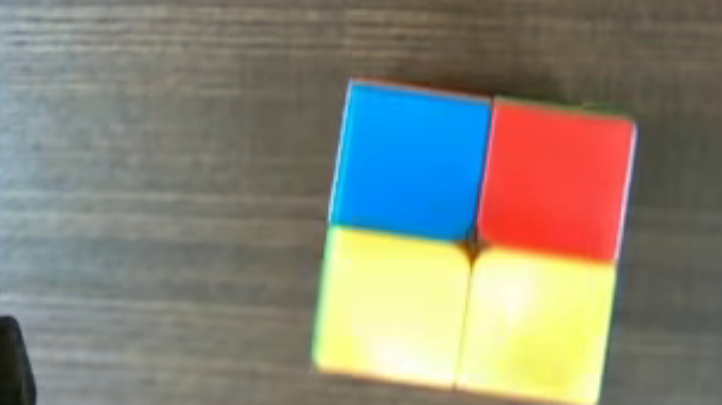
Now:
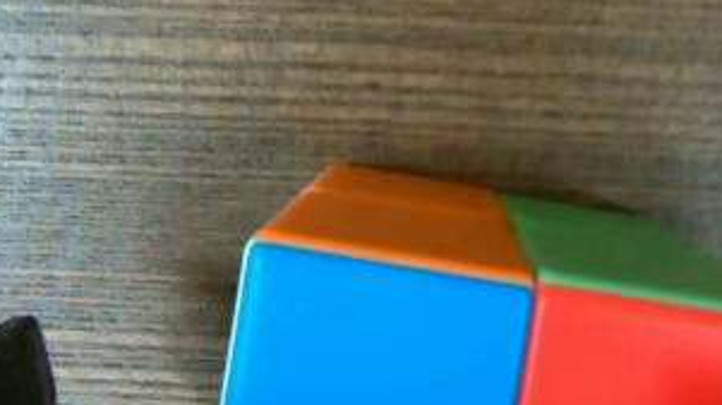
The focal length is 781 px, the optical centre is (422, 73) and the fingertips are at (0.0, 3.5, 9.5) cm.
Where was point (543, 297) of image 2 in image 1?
[496, 107]
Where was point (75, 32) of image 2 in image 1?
[215, 5]
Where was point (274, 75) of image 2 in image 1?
[341, 30]
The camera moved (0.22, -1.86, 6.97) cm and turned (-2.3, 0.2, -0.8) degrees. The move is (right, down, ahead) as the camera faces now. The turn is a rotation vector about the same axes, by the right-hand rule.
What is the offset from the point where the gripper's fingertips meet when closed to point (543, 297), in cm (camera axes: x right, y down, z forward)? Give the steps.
In image 1: (496, 107)
Lens distortion: small
With the camera's turn undone = (496, 107) rotated by (2.3, -0.2, 0.8) degrees = (493, 77)
Shift in y = 77 - 297 = -220 px
Pixels from centre = 77 - 73 = 4 px
Depth = (focal length · move down - pixels from centre · move ahead) / shift = (781 · (-1.86) - 4 · 6.97) / (-220) = (-1452.66 - 27.88) / (-220) = -1480.54 / (-220) = 6.7 cm
Right of the camera = (x - centre x) · depth / focal length = (543 - 422) · 6.7 / 781 = 1.0 cm
Down from the camera = (y - centre y) · depth / focal length = (297 - 73) · 6.7 / 781 = 1.9 cm
Offset = (right, down, depth) - fingertips = (1.0, 1.9, 6.7) - (0.0, 3.5, 9.5) = (1.0, -1.6, -2.8) cm
Between the fingers? no
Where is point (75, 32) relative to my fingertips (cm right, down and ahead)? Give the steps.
In image 1: (215, 5)
Lens distortion: small
With the camera's turn undone = (215, 5) rotated by (2.3, -0.2, 0.8) degrees = (212, -30)
Shift in x = 212 - 75 = 137 px
Pixels from centre = 212 - 422 = -210 px
Depth = (focal length · move right - pixels from centre · move ahead) / shift = (781 · 0.22 - (-210) · 6.97) / 137 = (171.82 - (-1463.7)) / 137 = 1635.52 / 137 = 11.9 cm
Right of the camera = (x - centre x) · depth / focal length = (75 - 422) · 11.9 / 781 = -5.3 cm
Down from the camera = (y - centre y) · depth / focal length = (32 - 73) · 11.9 / 781 = -0.6 cm
Offset = (right, down, depth) - fingertips = (-5.3, -0.6, 11.9) - (0.0, 3.5, 9.5) = (-5.3, -4.1, 2.4) cm
Between the fingers? no
